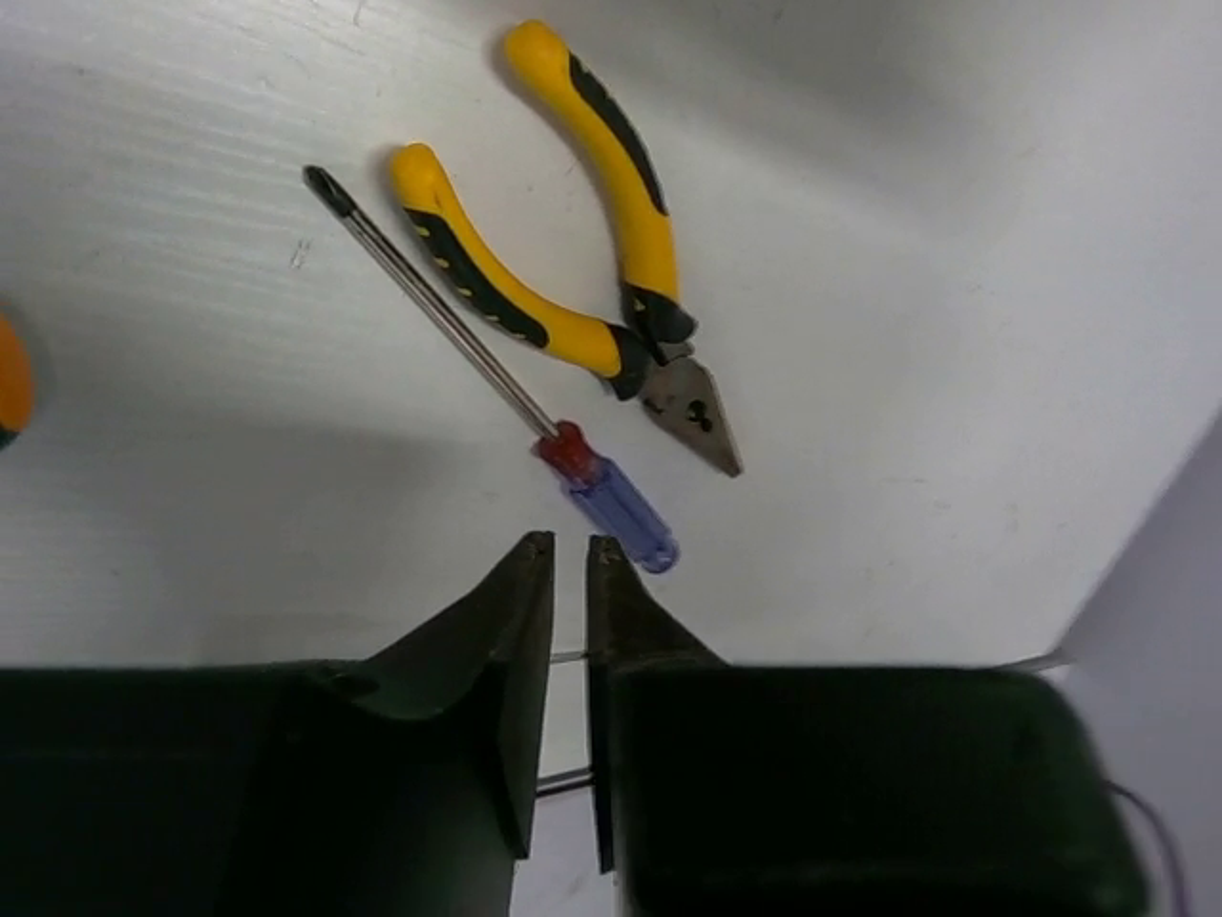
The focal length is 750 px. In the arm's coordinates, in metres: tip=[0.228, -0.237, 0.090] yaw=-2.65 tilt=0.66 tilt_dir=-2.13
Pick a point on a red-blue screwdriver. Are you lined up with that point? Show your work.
Red-blue screwdriver: pixel (611, 501)
Spot straight below the gripper: (422, 402)
Offset right in the picture ≈ 0.053 m
Offset up in the picture ≈ -0.045 m
Picture right, in the arm's axes = (cos(yaw), sin(yaw)) = (cos(-2.65), sin(-2.65)) = (-0.882, -0.472)
Picture up, in the arm's axes = (-sin(yaw), cos(yaw)) = (0.472, -0.882)
Move = offset right × picture right + offset up × picture up = 0.053 × (-0.882, -0.472) + (-0.045) × (0.472, -0.882) = (-0.068, 0.015) m
Goal = tip + move = (0.228, -0.237) + (-0.068, 0.015) = (0.160, -0.222) m
Length of the move = √((-0.068)² + 0.015²) = 0.070 m
Lined up (within 0.02 m)? 0.070 ≥ 0.02, so no
